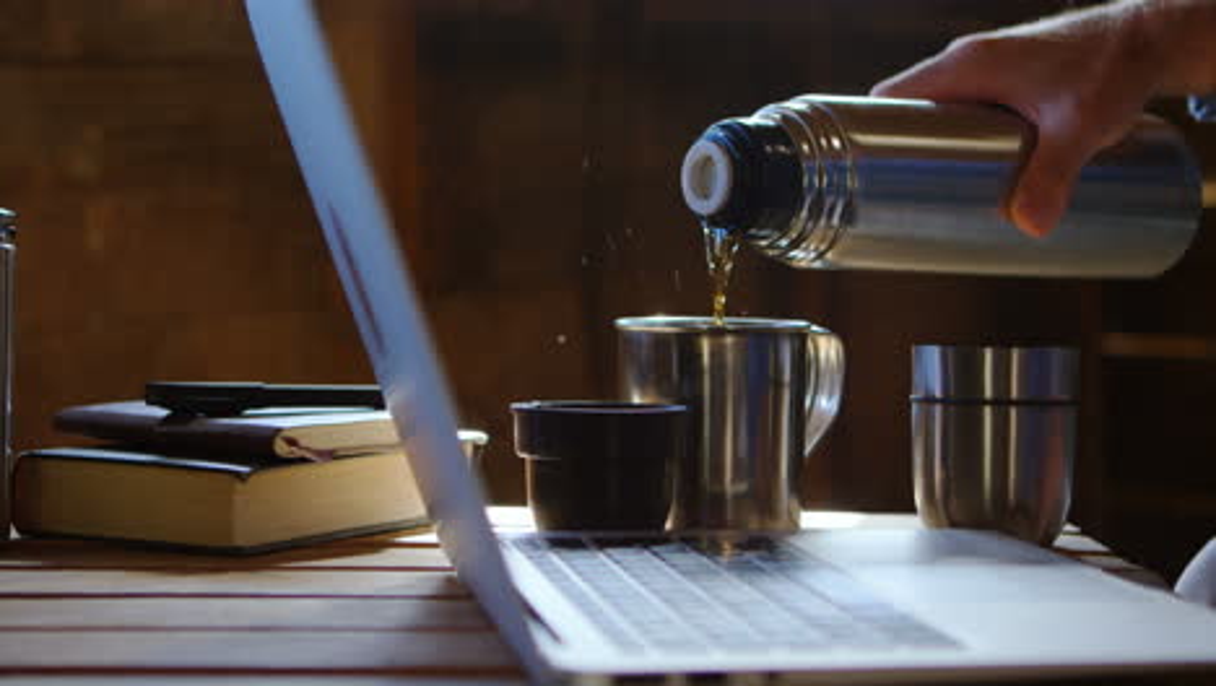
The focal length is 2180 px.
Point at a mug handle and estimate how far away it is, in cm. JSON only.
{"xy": [822, 383], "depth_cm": 104.8}
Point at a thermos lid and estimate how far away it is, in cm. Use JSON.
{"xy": [993, 375], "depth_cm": 101.5}
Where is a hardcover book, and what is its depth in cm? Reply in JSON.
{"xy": [211, 500], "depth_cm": 93.8}
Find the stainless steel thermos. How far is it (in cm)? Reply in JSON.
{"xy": [936, 190], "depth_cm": 101.5}
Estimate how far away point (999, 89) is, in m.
1.05
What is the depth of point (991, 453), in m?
1.01
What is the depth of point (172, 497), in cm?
95.0
